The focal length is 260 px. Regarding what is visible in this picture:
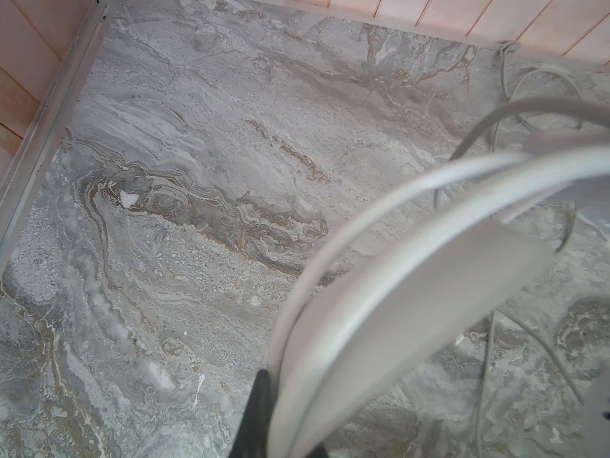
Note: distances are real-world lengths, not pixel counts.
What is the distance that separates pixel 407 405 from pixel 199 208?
0.938 feet

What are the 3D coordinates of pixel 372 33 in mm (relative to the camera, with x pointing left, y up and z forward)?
(-90, 253, 376)

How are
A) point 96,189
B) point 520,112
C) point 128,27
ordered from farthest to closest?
point 520,112, point 128,27, point 96,189

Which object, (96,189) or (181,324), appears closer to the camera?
(181,324)

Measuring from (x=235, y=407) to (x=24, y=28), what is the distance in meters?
0.497

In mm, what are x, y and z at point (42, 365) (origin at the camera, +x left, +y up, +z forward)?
(255, -123, 218)

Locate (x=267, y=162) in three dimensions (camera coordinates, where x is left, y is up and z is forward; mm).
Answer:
(48, 74, 305)

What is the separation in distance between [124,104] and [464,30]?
19.37 inches

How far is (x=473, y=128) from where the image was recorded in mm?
353

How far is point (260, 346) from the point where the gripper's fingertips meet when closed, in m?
0.174

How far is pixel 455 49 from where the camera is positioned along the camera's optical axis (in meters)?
0.388

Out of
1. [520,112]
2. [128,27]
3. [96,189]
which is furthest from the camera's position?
[520,112]

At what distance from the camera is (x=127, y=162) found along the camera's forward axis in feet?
0.918

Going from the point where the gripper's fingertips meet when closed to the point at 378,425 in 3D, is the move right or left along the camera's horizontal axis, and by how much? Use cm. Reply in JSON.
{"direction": "right", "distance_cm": 8.1}

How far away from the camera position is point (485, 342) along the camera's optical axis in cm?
29.0

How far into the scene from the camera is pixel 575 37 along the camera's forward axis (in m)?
0.422

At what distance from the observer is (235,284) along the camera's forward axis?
265 millimetres

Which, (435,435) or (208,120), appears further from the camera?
(208,120)

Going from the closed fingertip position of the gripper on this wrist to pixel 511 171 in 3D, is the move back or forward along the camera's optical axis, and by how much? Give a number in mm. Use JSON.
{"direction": "back", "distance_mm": 29}

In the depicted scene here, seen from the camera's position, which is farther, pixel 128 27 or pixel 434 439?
pixel 128 27

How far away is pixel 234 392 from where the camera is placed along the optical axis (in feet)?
0.785

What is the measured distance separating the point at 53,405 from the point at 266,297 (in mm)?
221

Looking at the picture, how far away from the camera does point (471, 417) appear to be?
0.883 ft

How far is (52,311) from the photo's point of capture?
0.230m

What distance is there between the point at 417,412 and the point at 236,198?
277mm

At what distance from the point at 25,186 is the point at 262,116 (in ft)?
0.947

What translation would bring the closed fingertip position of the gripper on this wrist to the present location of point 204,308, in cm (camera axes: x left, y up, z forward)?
(9.3, -2.4, 16.2)
